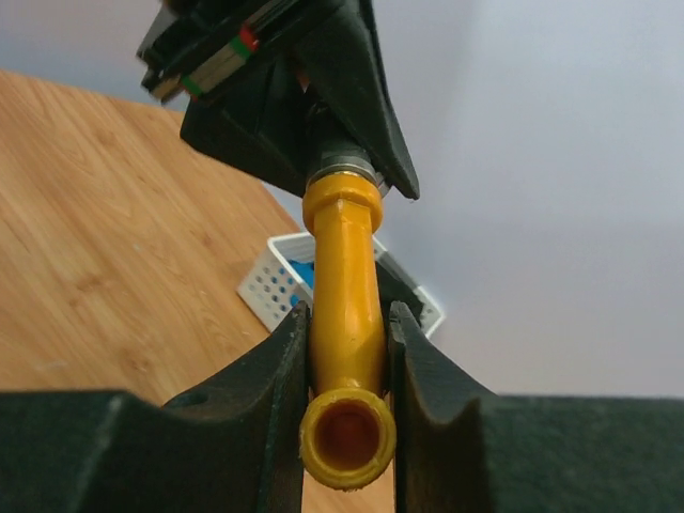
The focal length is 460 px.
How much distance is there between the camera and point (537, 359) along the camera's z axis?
686 millimetres

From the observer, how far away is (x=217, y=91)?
0.15 metres

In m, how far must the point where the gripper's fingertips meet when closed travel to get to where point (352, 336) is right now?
0.03

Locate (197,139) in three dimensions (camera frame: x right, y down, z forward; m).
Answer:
(-0.052, -0.042, 0.169)

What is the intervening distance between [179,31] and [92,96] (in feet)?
1.99

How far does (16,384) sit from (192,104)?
0.27m

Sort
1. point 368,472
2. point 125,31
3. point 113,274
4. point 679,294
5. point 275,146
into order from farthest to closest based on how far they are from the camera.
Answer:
point 125,31 → point 679,294 → point 113,274 → point 275,146 → point 368,472

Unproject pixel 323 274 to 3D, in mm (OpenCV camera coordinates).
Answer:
(-5, 5, 138)

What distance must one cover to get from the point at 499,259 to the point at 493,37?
13.04 inches

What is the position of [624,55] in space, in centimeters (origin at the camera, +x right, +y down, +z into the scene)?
(38.5, -27.5, 59.5)

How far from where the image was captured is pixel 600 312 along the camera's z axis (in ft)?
2.11

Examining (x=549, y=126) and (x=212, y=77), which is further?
(x=549, y=126)

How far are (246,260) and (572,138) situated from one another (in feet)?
1.60

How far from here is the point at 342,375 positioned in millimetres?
116

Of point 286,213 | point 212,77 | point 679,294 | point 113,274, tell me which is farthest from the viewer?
point 286,213

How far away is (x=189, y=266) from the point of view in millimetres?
537

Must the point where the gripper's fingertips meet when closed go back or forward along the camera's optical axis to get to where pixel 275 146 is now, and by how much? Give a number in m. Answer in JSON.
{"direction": "forward", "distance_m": 0.025}

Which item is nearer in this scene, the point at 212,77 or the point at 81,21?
the point at 212,77

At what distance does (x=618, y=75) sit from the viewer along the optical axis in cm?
60.0

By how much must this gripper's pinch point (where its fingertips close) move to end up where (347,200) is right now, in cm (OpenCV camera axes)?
(-0.2, -3.7, 0.3)

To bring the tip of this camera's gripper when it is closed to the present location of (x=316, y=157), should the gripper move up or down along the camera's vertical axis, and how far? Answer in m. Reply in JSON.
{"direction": "up", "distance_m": 0.055}

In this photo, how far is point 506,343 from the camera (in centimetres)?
70.4

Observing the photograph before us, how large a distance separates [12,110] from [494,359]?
71.0 cm

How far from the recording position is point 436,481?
0.182ft

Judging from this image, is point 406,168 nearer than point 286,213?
Yes

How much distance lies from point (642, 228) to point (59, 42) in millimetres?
819

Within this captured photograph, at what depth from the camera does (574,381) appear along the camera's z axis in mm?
666
